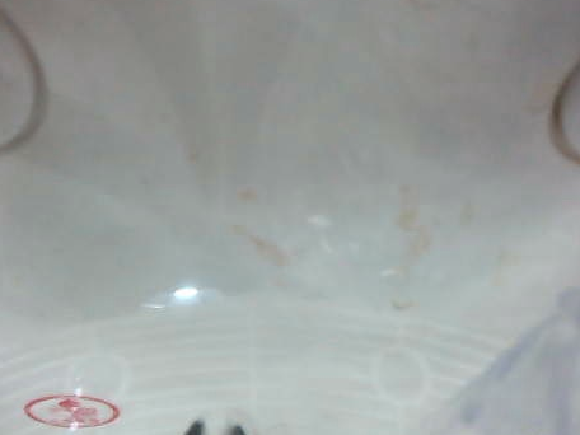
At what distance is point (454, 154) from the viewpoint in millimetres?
91

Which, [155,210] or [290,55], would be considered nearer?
[290,55]

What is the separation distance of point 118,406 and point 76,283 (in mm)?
63

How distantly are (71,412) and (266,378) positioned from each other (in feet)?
0.183

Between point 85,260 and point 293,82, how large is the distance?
0.053 m

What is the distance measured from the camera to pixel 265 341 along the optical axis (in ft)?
0.447

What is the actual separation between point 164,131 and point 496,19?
0.152 ft

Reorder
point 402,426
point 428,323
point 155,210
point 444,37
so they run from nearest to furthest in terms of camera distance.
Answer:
point 444,37
point 155,210
point 428,323
point 402,426

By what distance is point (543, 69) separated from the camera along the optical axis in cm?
7.9

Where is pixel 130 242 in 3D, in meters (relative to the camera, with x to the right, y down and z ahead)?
(-0.029, 0.004, 0.102)

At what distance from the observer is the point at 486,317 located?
0.448 ft

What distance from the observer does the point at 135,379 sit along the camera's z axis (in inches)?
5.79

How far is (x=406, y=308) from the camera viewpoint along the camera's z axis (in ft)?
0.423

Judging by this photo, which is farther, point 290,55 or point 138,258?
point 138,258

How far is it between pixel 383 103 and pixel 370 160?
0.038 ft

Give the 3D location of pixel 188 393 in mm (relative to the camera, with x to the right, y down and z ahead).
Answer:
(-27, 48, 157)

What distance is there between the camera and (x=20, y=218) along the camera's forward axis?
0.094 metres

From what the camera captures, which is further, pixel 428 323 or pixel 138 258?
pixel 428 323

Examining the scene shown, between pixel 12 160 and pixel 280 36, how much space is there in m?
0.044

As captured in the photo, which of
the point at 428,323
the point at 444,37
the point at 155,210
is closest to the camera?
the point at 444,37

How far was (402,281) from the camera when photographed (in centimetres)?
12.0

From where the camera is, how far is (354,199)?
0.320 feet

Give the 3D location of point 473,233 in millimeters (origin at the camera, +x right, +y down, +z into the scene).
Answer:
(34, 3, 108)
